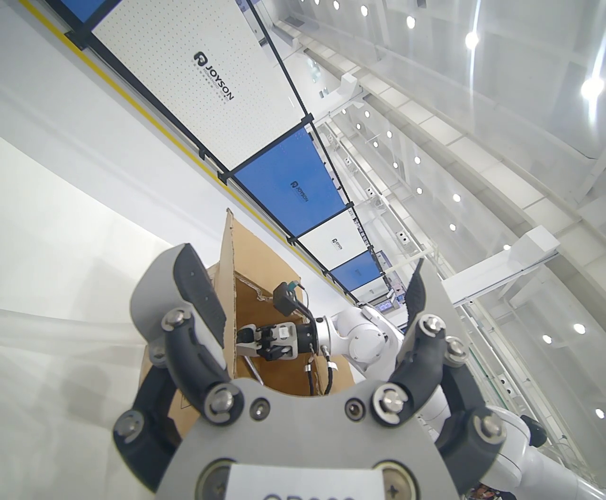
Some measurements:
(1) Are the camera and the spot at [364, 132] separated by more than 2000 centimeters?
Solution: No
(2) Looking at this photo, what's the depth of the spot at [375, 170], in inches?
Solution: 387.6 inches
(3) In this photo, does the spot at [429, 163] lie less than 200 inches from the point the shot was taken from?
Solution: No
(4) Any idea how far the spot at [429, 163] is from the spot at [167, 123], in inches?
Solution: 363.2 inches
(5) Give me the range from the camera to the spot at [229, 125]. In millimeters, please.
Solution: 2064 millimeters
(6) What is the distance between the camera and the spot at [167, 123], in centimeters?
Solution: 195.0 centimeters
